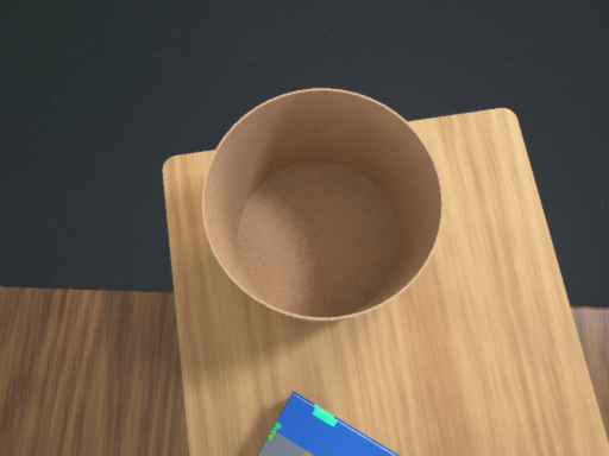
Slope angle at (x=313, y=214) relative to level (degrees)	0
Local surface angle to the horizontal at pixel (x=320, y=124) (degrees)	87
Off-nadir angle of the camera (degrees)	14
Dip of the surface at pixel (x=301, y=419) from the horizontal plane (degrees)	0
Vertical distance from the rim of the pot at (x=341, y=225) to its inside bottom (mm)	104
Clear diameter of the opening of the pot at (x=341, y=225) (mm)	134
